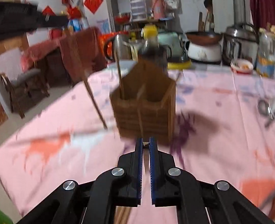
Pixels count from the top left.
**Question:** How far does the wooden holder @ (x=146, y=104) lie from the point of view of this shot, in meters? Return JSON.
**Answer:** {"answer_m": 0.340}

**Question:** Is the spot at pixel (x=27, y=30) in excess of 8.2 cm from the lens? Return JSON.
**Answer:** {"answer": true}

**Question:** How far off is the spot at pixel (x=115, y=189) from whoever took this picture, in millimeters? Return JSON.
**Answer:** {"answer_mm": 73}

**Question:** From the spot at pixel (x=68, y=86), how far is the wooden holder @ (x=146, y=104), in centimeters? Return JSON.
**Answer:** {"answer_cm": 219.8}

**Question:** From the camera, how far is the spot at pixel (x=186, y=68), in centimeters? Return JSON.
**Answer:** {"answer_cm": 77.1}

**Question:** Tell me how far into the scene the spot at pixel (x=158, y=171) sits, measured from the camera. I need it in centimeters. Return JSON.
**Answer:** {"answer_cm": 8.4}

